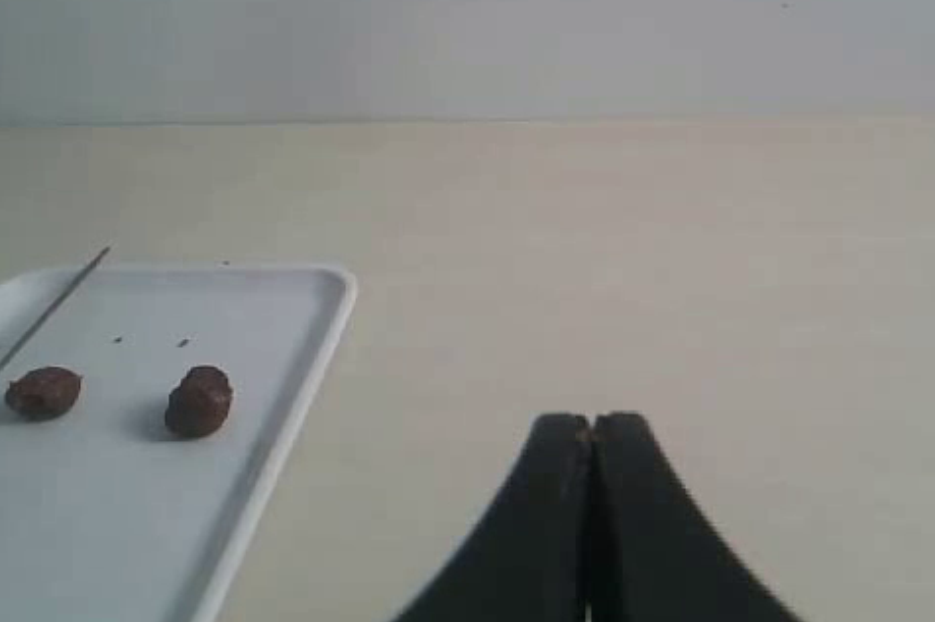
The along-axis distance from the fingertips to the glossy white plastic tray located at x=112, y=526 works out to 208 millimetres.
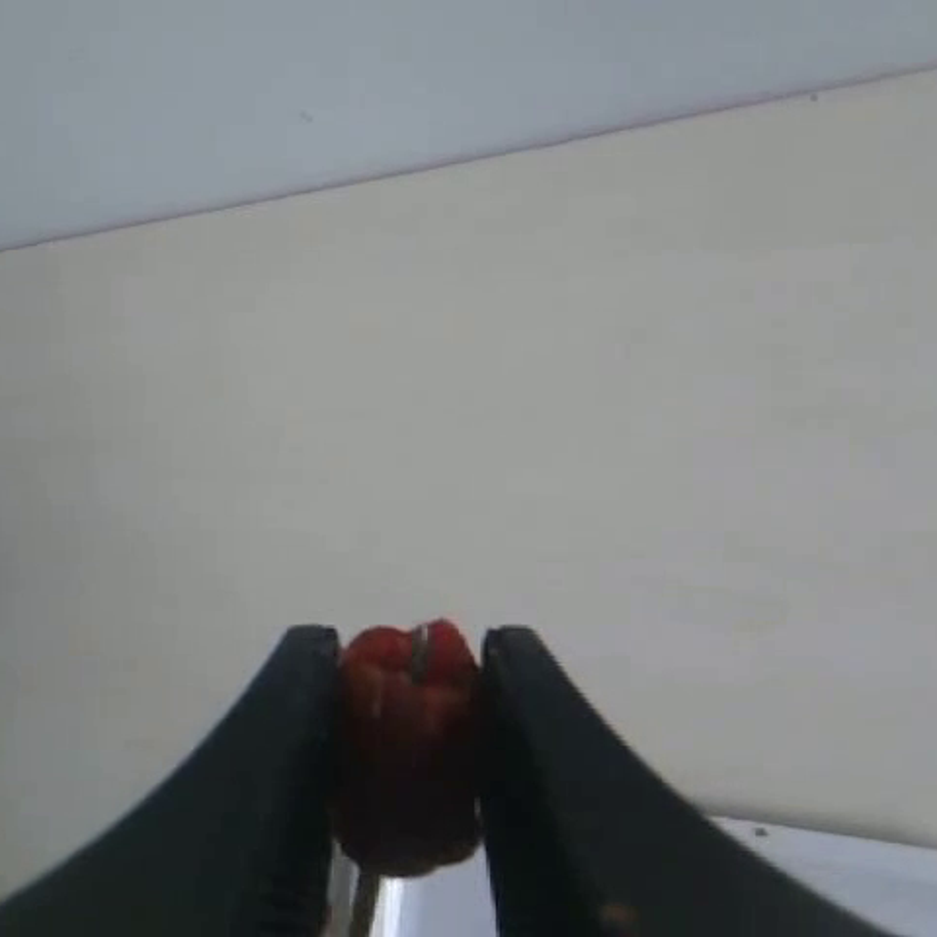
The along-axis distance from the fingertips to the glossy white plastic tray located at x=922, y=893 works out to 76 millimetres.
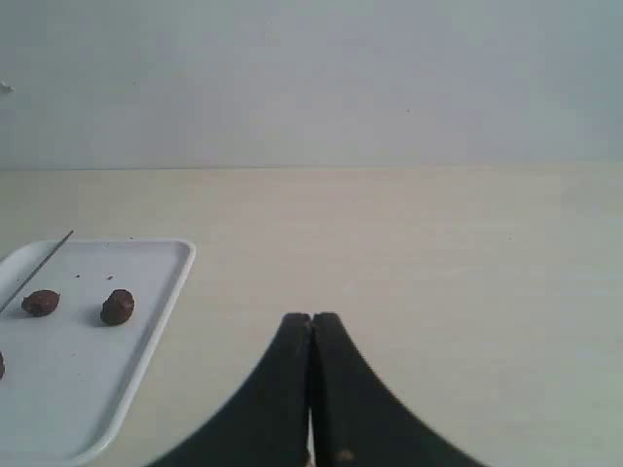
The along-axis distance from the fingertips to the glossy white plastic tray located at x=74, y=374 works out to 203 millimetres.
